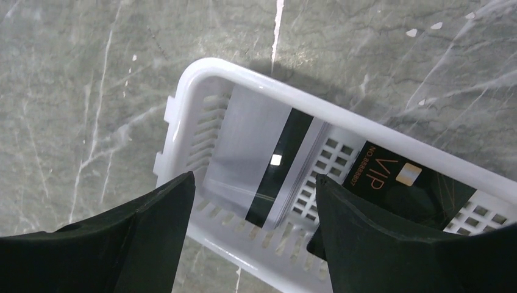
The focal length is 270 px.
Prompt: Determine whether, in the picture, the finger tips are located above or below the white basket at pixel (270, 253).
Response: above

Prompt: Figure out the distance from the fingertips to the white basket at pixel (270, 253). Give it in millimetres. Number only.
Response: 49

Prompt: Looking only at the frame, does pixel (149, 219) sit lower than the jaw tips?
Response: yes

